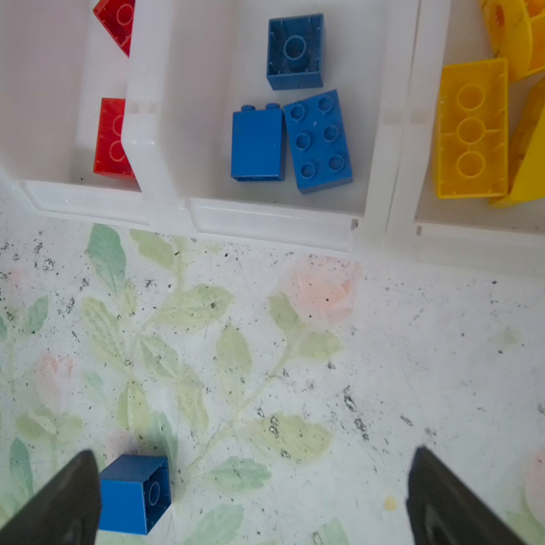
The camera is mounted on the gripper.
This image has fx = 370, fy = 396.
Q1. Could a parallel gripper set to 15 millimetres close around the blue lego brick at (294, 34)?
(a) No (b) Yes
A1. a

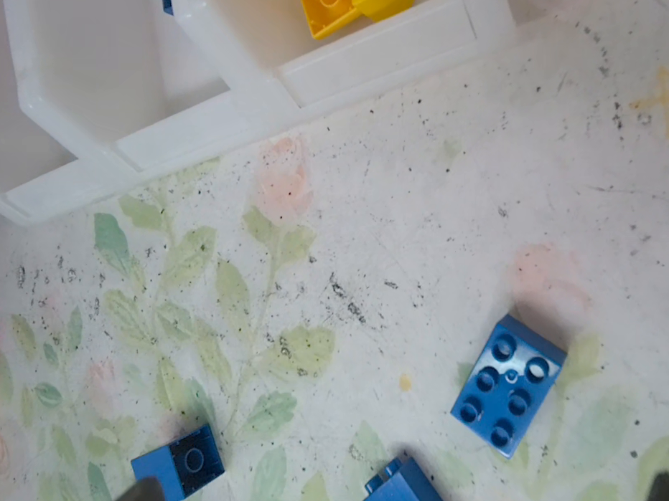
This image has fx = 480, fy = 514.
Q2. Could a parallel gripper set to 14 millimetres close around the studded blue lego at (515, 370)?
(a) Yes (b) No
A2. b

